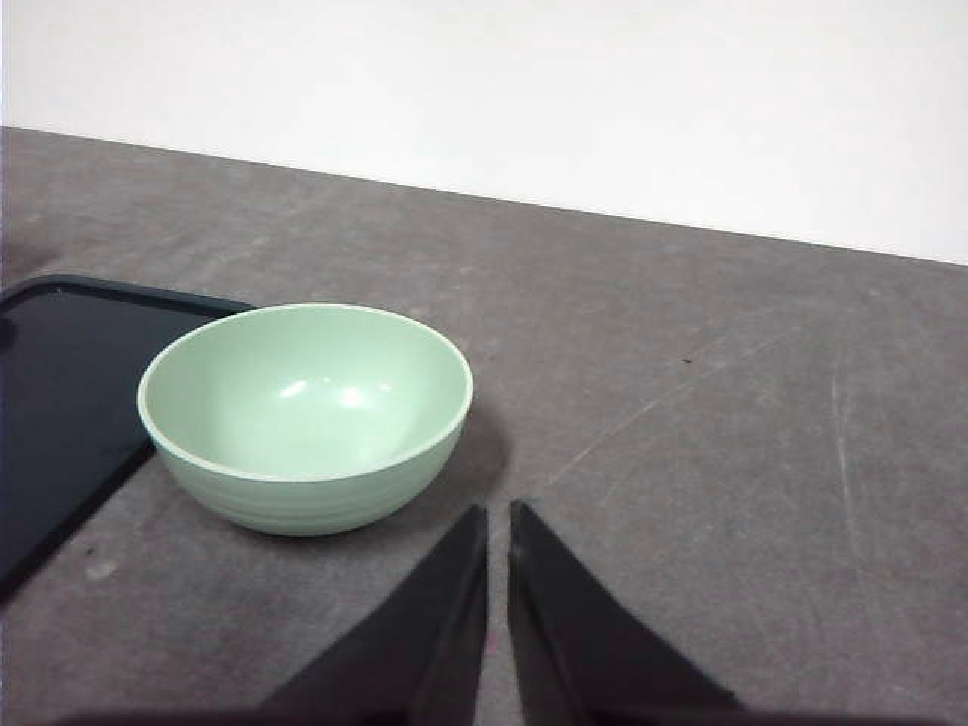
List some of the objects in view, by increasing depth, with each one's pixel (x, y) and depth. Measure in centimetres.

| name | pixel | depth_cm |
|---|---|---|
| light green bowl | [298, 419] | 35.3 |
| black tray | [74, 351] | 38.6 |

